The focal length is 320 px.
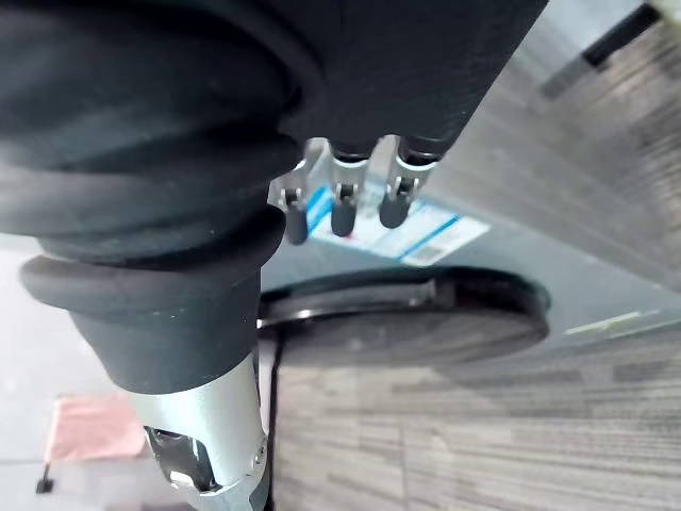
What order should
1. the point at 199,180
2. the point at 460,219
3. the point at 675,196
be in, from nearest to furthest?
the point at 199,180 < the point at 460,219 < the point at 675,196

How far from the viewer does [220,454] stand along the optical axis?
0.267 ft

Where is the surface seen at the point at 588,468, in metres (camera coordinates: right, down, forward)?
(0.471, 0.363, 0.582)

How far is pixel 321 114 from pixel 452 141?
0.044 metres

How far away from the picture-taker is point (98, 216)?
44 mm

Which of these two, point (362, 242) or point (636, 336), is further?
point (636, 336)

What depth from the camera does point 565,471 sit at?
0.615 meters

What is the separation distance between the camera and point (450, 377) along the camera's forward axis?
0.881 meters

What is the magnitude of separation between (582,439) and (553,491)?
0.125 meters

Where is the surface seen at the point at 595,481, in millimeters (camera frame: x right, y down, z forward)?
(474, 380, 570)

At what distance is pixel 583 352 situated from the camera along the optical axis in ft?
2.024

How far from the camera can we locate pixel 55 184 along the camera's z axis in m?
0.041

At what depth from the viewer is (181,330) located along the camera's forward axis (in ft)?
0.200

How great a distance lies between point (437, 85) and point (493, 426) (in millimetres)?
875

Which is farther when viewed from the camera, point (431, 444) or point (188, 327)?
point (431, 444)

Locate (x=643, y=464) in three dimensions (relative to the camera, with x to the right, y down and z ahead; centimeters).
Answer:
(51.1, 31.9, 51.4)

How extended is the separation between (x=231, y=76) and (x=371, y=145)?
0.064 metres

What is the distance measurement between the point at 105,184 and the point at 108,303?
0.79 inches

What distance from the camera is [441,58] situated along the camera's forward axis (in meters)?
0.060

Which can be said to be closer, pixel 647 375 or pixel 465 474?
pixel 647 375

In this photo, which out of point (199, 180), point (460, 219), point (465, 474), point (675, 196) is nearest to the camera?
point (199, 180)

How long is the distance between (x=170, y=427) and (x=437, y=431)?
38.48 inches

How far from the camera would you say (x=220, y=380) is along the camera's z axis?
2.84 inches
